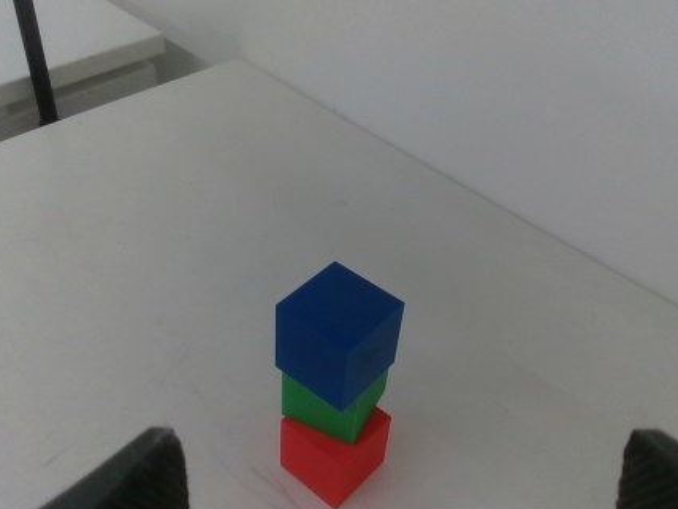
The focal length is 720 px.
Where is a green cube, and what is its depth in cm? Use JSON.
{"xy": [303, 406], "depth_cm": 42.9}
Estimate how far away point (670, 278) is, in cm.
62.7
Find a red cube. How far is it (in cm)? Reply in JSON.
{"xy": [331, 465], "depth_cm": 43.8}
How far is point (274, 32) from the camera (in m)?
0.817
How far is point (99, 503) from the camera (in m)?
0.088
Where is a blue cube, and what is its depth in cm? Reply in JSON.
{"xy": [339, 316], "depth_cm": 38.7}
